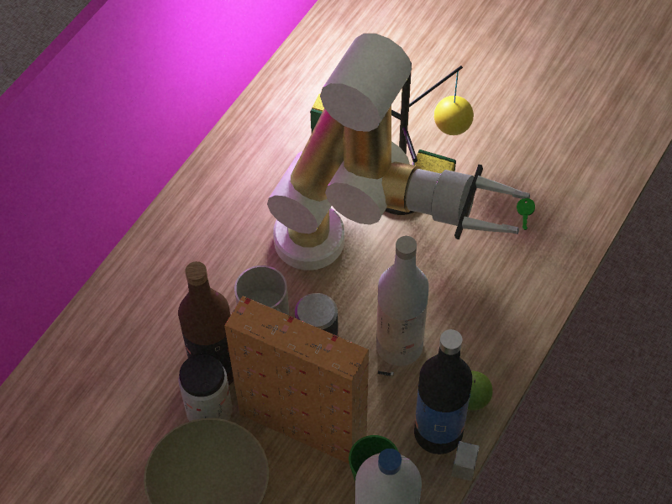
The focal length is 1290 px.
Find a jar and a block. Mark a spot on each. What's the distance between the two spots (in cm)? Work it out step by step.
Jar: pixel (205, 388), depth ≈ 189.1 cm
Block: pixel (465, 461), depth ≈ 191.7 cm
Difference in the image plane ≈ 40.1 cm
Depth difference = 191.7 - 189.1 = 2.6 cm
Total distance = sqrt(difference in the image plane^2 + depth difference^2) = sqrt(40.1^2 + 2.6^2) = 40.2 cm
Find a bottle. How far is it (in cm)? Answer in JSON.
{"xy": [204, 318], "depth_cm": 186.5}
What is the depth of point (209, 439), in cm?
195.7
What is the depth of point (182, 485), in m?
1.95
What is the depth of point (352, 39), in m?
2.43
